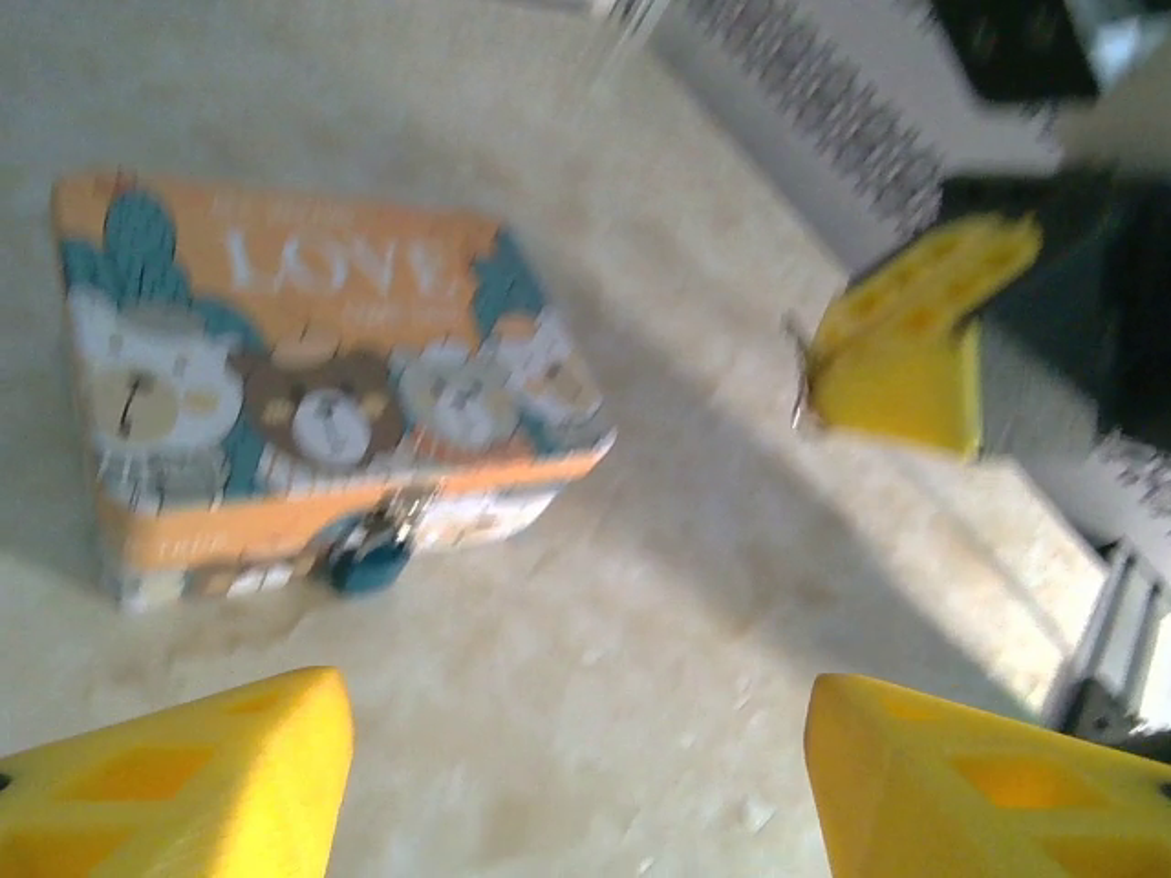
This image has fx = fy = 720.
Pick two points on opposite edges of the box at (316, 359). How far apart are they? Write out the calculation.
Real size ~ 17.4 cm
Endpoints: (75, 396), (560, 323)
Apparent size = sqrt((560 - 75)**2 + (396 - 323)**2) = 490 px
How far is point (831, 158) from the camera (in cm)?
71.8
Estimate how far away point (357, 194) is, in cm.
40.0
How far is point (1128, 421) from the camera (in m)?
0.178
